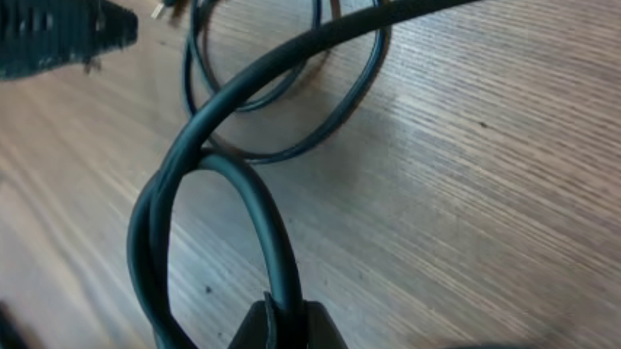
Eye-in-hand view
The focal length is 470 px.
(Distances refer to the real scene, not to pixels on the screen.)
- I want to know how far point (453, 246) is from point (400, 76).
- Roughly 9.3 centimeters
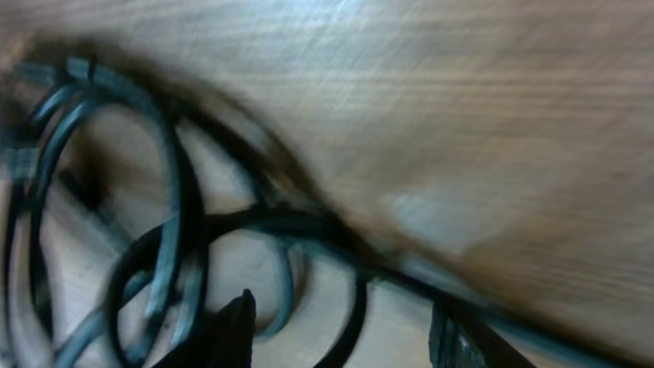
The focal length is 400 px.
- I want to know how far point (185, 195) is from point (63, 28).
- Roughly 6.7 centimeters
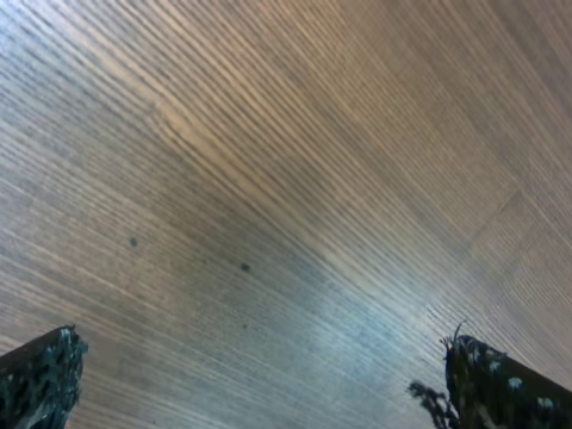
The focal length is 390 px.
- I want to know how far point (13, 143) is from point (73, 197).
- Roughly 2.5 centimeters
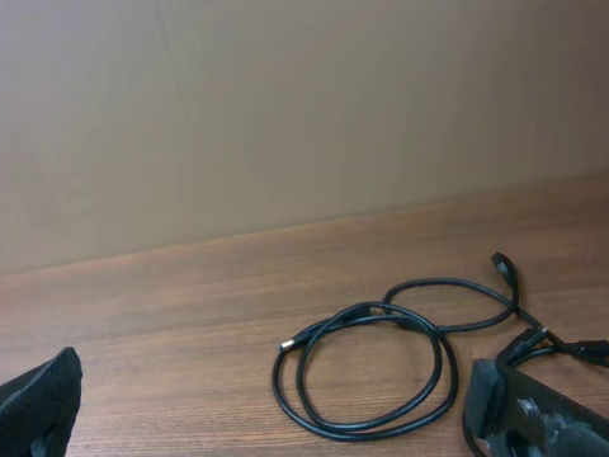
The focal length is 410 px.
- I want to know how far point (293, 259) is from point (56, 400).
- Roughly 46.5 centimeters
